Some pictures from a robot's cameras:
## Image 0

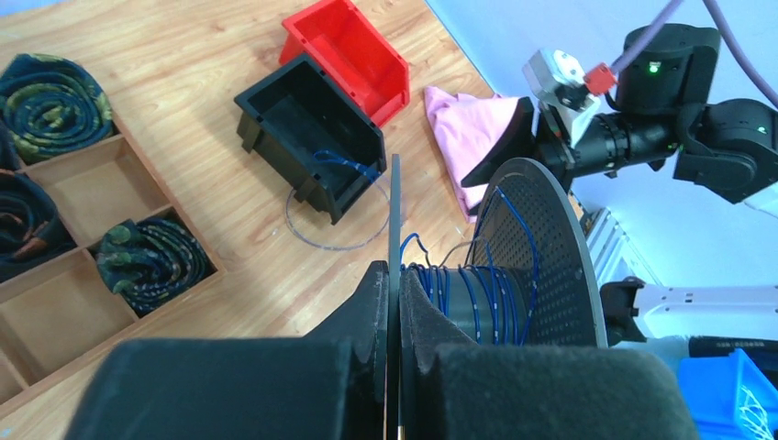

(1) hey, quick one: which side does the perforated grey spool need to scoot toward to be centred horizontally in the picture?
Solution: left
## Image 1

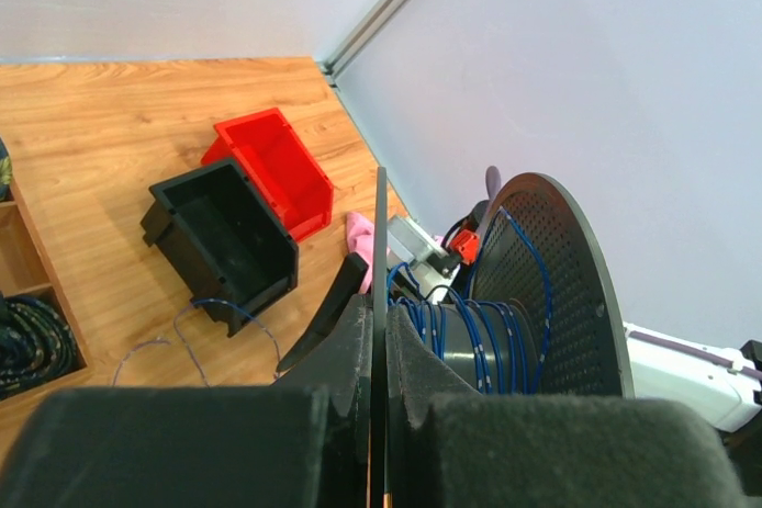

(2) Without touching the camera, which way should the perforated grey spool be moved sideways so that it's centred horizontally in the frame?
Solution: left
